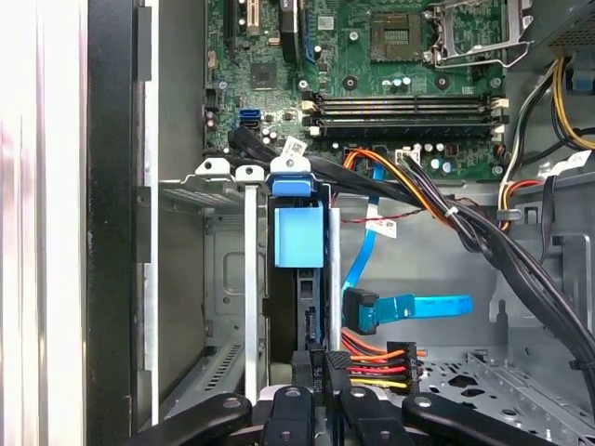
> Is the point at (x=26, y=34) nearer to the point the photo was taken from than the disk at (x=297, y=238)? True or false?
false
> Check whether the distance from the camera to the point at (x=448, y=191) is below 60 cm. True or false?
true
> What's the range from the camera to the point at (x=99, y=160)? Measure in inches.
5.8
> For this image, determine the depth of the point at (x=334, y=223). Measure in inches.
6.8
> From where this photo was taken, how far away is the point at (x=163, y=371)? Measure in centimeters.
20.4
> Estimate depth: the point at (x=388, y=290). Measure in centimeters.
31.8
